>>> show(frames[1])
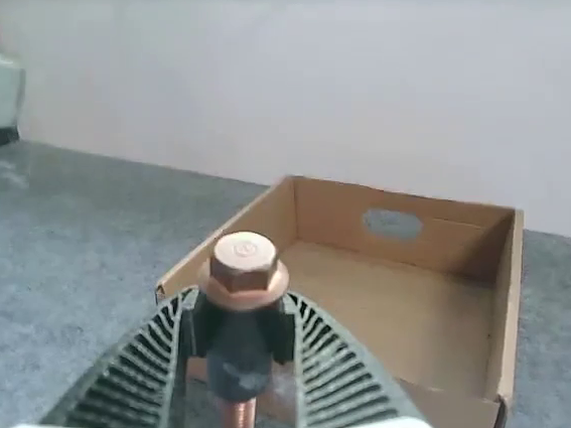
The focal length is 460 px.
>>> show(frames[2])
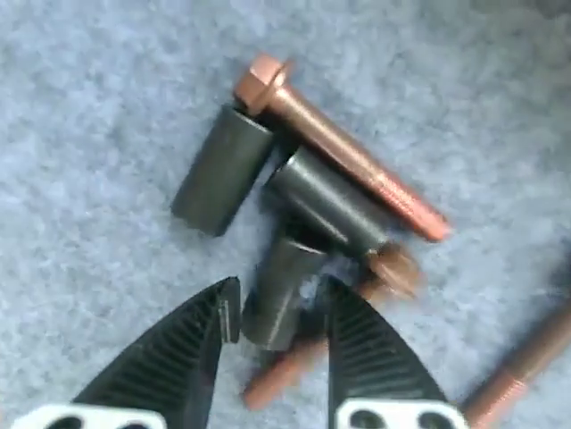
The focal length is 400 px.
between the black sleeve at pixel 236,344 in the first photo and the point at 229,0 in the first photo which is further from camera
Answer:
the point at 229,0 in the first photo
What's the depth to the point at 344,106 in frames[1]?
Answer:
47.3 cm
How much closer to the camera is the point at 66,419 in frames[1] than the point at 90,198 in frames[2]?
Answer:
4.6 cm
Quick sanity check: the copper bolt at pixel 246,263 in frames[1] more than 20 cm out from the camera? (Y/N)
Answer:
N
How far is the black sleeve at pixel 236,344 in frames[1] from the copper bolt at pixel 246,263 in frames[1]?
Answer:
2.1 cm
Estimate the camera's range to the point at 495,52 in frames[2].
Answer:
10.6 cm
